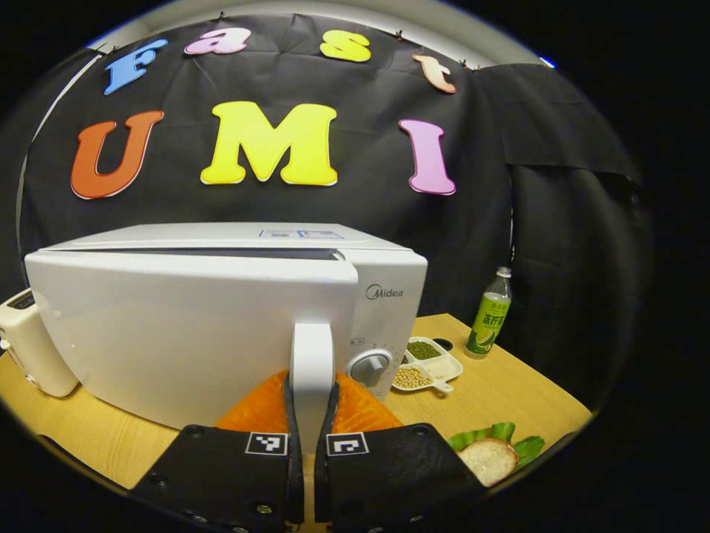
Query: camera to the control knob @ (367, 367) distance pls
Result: 0.183 m
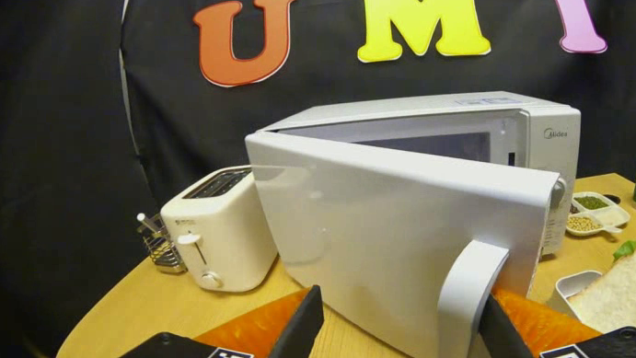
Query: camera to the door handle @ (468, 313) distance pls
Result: 0.106 m
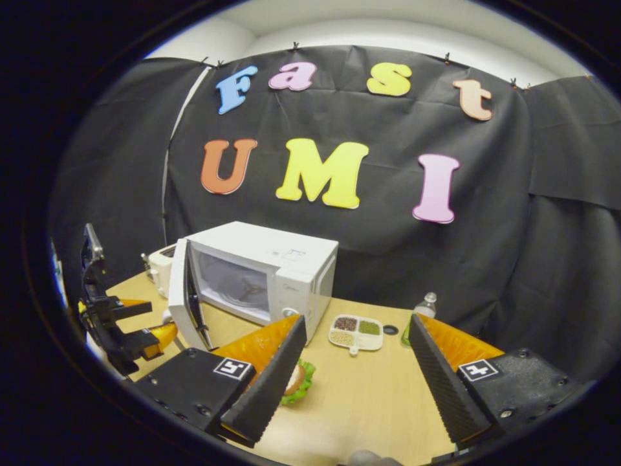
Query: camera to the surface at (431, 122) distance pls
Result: 0.611 m
